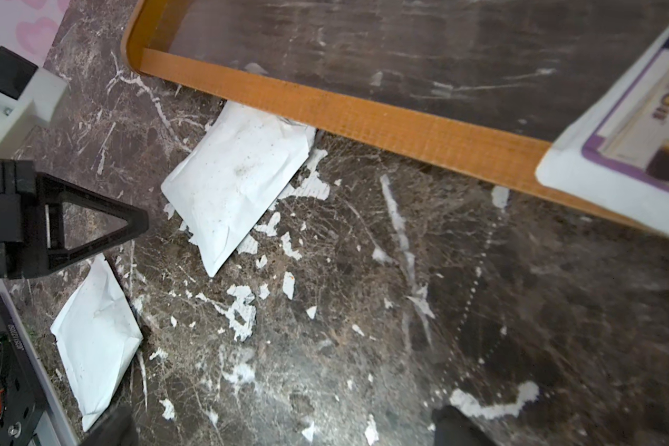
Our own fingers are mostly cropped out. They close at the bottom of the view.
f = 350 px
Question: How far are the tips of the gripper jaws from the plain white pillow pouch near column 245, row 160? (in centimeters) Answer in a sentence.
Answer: The fingertips are 19.2 cm from the plain white pillow pouch near column 245, row 160.

